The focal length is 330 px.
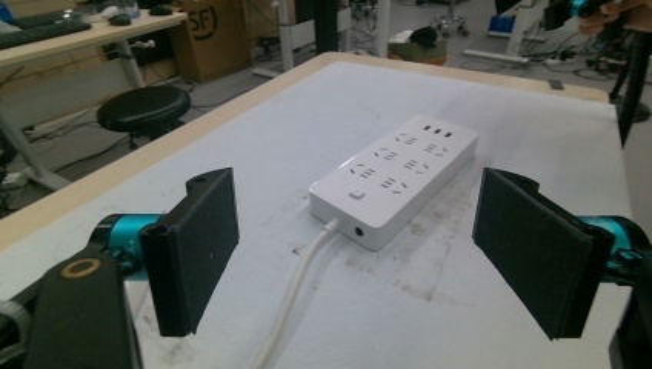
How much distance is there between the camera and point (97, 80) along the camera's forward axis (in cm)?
172.2

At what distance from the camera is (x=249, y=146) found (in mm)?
456

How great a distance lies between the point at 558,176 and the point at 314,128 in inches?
12.45

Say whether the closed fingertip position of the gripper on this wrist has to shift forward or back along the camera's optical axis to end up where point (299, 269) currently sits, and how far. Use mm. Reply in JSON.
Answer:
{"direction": "forward", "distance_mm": 157}

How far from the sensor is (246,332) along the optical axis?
0.771ft

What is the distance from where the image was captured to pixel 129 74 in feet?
6.001

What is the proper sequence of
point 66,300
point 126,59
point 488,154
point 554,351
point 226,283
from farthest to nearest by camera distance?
point 126,59 → point 488,154 → point 226,283 → point 554,351 → point 66,300

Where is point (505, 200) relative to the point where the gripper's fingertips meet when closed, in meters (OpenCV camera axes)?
(0.038, -0.002, -0.023)

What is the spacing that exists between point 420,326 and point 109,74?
2.066 m

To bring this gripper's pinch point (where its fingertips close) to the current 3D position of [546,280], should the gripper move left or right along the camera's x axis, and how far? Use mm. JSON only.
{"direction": "right", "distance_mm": 39}

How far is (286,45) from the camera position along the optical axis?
2.752m

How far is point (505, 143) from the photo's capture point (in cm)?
44.3

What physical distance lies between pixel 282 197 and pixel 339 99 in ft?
0.929

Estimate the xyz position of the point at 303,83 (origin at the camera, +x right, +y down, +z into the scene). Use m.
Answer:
(-0.041, -0.195, 0.650)

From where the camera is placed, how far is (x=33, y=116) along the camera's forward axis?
1.526m

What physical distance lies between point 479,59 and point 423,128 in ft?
9.641

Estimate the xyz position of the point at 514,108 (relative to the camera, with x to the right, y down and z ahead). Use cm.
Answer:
(30.5, -12.1, 53.2)

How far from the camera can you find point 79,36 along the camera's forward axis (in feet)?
4.292

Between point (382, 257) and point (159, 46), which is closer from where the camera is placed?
point (382, 257)

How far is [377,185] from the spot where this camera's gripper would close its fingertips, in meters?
0.217

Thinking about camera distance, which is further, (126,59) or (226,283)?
(126,59)

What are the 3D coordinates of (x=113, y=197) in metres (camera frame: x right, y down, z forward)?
(-0.239, 0.016, 0.373)

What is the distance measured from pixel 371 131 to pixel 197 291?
0.431 meters

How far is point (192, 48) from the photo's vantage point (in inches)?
109.81

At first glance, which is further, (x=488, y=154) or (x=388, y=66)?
(x=388, y=66)

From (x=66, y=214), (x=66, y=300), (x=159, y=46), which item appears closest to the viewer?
(x=66, y=300)

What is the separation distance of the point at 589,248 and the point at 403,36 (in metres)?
3.239
